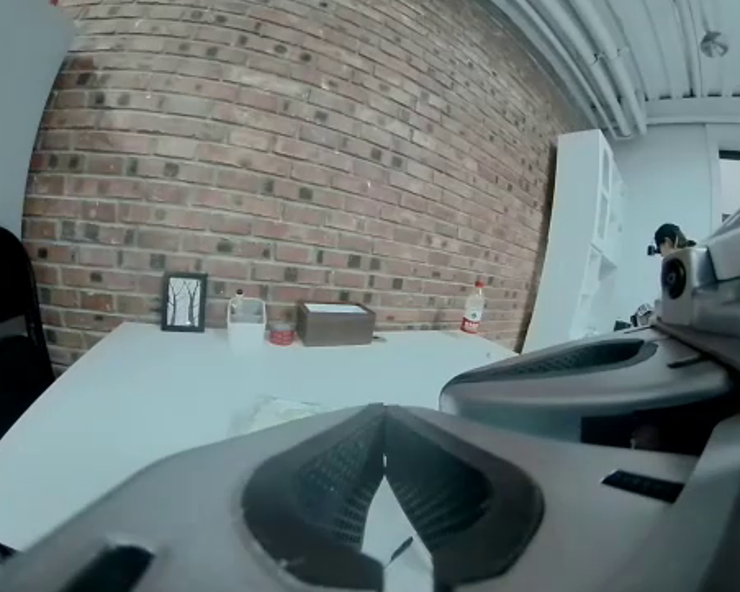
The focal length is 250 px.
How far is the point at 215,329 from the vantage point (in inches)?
24.25

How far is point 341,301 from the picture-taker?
0.785 metres

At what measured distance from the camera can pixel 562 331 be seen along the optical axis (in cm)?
109.7

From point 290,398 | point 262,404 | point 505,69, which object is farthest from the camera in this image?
point 505,69

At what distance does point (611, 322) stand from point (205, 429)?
97.64 inches

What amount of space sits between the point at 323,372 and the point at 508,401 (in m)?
0.493

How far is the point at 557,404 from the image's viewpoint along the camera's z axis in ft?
0.195

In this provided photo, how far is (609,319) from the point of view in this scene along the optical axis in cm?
145.5

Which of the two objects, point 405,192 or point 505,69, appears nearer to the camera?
point 405,192

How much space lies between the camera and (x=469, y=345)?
844mm

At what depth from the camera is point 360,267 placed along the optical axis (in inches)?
31.02

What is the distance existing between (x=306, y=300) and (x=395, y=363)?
32.1cm

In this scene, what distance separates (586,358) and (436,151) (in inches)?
36.44

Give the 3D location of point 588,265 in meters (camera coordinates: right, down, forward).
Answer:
(1.128, -0.147, 1.012)

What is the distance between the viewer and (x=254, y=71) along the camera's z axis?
496 millimetres

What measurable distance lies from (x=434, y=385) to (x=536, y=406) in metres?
0.513

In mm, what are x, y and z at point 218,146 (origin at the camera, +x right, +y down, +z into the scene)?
(-394, -380, 521)

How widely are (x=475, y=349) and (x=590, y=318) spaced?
1.033 metres

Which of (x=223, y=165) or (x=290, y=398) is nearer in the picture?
(x=290, y=398)

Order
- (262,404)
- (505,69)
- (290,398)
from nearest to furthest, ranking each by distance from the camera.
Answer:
(262,404) → (290,398) → (505,69)

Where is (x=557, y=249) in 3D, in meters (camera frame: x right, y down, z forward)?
(1.028, -0.249, 1.139)

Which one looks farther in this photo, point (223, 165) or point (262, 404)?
point (223, 165)

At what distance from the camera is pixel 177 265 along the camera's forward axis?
55.0cm
